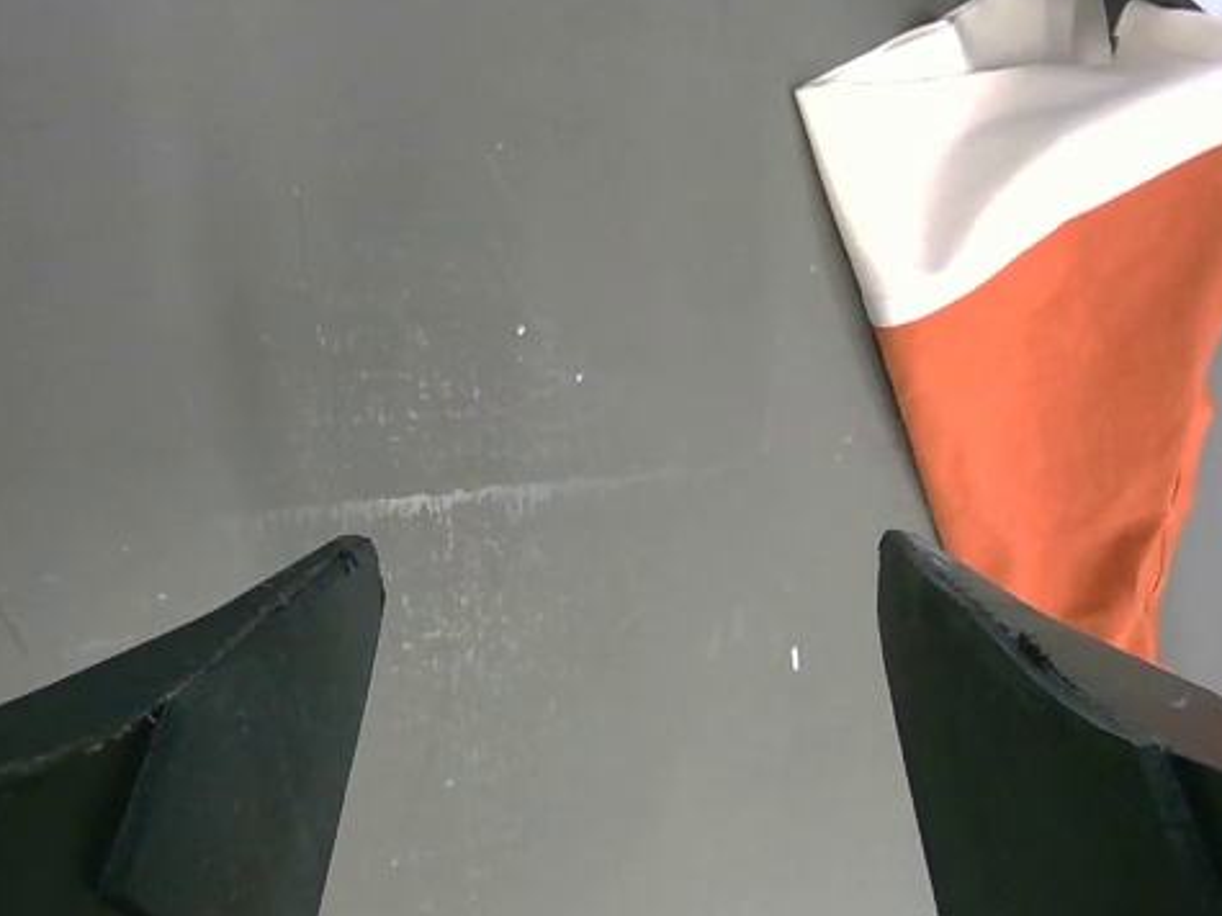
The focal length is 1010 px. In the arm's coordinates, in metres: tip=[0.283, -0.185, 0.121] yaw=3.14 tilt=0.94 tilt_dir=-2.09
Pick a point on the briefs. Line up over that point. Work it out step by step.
Briefs: at (1068, 402)
Going straight down, the gripper lands at: (376, 478)
Offset right in the image ≈ 0.251 m
Offset up in the image ≈ 0.008 m
Image right, in the arm's axes = (cos(yaw), sin(yaw)) = (cos(3.14), sin(3.14)) = (-1.000, 0.002)
Image up, in the arm's axes = (-sin(yaw), cos(yaw)) = (-0.002, -1.000)
Move = offset right × image right + offset up × image up = 0.251 × (-1.000, 0.002) + 0.008 × (-0.002, -1.000) = (-0.251, -0.007) m
New position = tip + move = (0.283, -0.185) + (-0.251, -0.007) = (0.032, -0.192) m
Distance to move = √((-0.251)² + (-0.007)²) = 0.251 m
Lined up before moving (within 0.02 m)? 0.251 ≥ 0.02, so no
